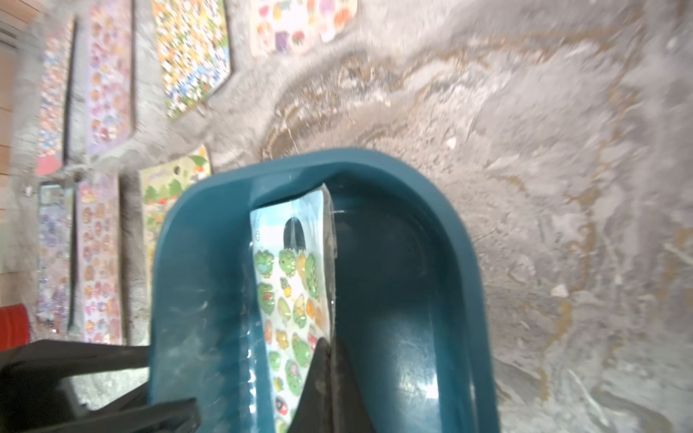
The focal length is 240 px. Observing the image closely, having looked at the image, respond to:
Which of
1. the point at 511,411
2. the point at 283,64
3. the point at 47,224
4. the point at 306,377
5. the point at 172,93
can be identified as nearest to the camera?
the point at 306,377

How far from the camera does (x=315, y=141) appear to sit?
0.180 metres

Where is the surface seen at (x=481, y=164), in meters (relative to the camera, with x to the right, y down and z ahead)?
(0.083, -0.025, 0.134)

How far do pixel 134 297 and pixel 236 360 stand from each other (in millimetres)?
174

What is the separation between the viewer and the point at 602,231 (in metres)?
0.112

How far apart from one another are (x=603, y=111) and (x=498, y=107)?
4.3 centimetres

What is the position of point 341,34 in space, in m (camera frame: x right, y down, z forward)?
(0.007, -0.121, 0.175)

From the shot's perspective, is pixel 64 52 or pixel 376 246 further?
pixel 64 52

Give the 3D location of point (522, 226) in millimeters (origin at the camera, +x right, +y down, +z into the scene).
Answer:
(98, 6, 125)

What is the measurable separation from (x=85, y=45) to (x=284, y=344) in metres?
0.492

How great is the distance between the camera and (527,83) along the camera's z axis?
0.128 m

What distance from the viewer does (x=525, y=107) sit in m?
0.127

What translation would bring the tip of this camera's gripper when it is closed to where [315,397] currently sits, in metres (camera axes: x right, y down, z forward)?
(-0.005, -0.004, -0.030)

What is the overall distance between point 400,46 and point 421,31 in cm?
1.4

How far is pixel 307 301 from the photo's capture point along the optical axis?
5.07 inches

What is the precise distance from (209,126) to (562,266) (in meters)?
0.273

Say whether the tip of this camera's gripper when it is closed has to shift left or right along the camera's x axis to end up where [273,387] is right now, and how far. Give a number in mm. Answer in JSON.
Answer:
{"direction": "left", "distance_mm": 39}

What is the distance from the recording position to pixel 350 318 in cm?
15.3

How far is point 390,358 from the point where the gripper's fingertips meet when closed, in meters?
0.065

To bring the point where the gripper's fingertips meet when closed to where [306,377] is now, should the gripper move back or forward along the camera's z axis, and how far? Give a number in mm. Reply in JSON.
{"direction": "back", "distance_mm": 22}

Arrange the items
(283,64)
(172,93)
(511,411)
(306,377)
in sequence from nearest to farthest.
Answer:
(306,377)
(511,411)
(283,64)
(172,93)

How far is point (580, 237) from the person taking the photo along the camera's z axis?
0.378ft

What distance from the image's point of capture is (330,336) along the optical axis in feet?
0.309

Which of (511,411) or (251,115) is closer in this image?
(511,411)

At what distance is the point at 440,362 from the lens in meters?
0.130

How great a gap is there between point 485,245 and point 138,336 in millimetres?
330
